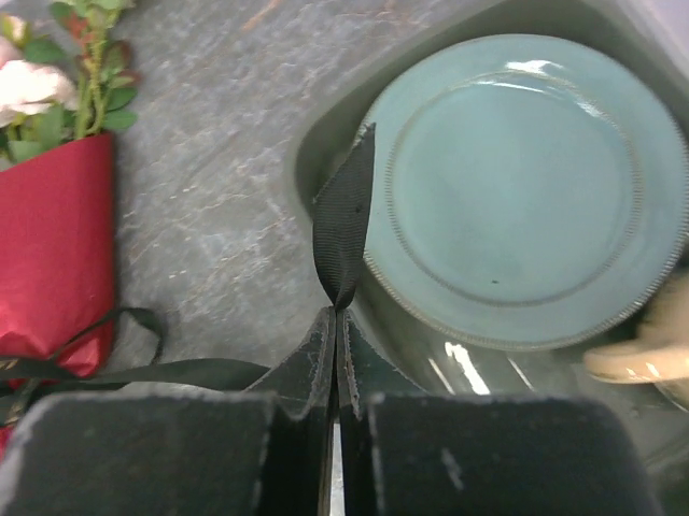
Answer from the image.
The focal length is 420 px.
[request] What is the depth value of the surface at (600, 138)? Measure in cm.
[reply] About 28.4 cm.
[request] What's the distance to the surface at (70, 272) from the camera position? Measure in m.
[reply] Its depth is about 0.321 m.
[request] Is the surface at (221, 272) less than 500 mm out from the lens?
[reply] Yes
